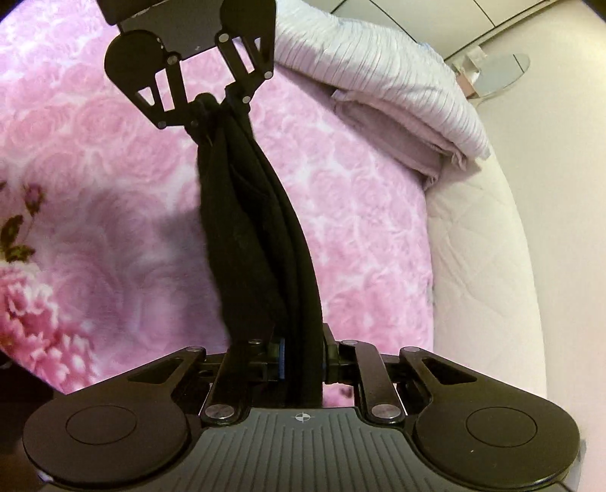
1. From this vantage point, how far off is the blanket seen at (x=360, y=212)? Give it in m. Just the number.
0.588
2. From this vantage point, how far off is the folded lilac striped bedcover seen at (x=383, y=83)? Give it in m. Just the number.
0.603
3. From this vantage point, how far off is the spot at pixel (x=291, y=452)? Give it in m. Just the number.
0.045
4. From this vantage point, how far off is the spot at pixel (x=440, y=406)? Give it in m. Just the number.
0.055
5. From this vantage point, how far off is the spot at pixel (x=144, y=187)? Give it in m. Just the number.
0.354
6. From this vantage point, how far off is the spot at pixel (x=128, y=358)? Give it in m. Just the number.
0.253
